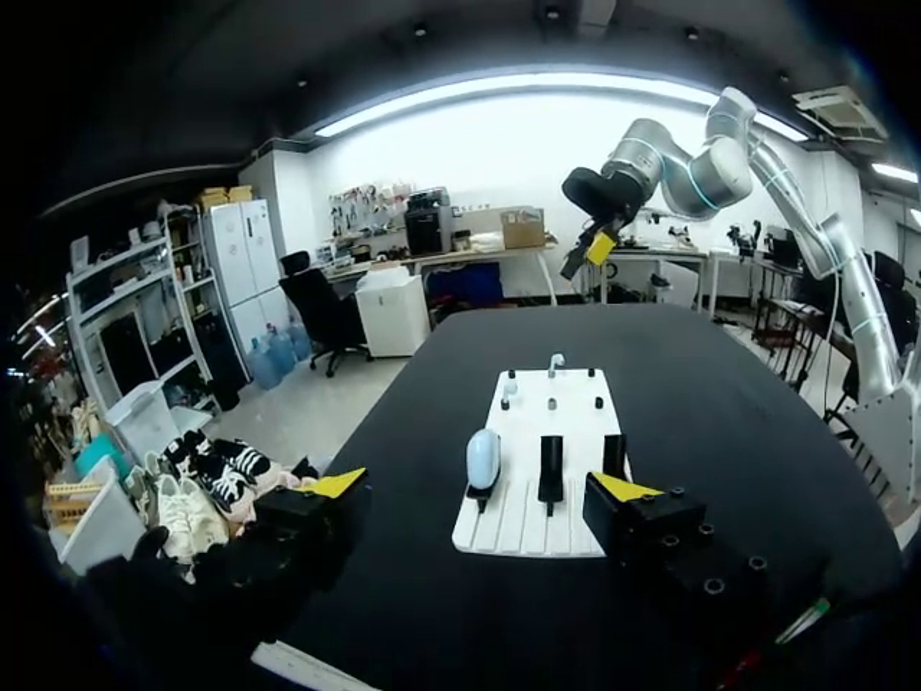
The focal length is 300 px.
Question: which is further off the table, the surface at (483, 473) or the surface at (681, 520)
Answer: It's the surface at (681, 520).

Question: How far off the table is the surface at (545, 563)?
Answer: Its height is 0.000 meters.

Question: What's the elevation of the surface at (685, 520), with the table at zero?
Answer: It's 0.170 meters up.

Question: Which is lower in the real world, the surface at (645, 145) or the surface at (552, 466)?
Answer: The surface at (552, 466) is lower.

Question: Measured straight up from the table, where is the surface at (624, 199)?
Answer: It's 0.262 meters up.

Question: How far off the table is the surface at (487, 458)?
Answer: Its height is 0.053 meters.

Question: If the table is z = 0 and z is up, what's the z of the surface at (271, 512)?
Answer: It's 0.181 meters up.

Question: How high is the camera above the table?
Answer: It's 0.237 meters up.

